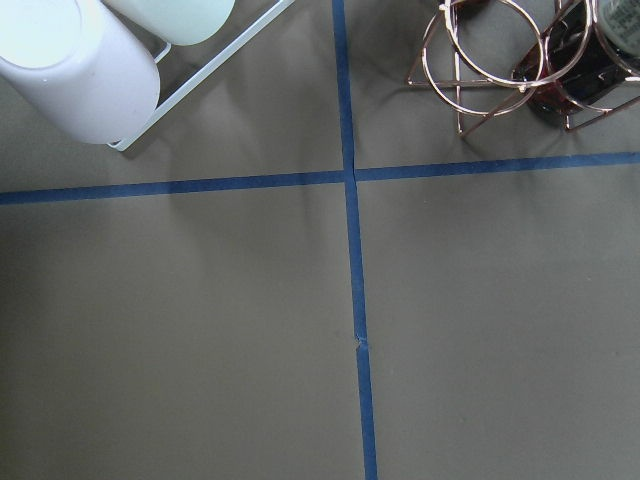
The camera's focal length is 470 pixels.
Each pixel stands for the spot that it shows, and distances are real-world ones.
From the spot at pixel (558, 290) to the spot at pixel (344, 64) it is 252 millimeters.
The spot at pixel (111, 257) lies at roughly 371 millimeters from the camera.
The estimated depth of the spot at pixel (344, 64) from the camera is 377 millimeters.
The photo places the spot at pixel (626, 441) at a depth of 374 millimeters.
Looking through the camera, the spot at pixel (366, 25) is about 378 millimeters away.
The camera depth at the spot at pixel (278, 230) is 374 millimeters.
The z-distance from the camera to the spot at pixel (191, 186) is 373 millimeters.
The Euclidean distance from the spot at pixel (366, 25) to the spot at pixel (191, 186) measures 193 millimeters.
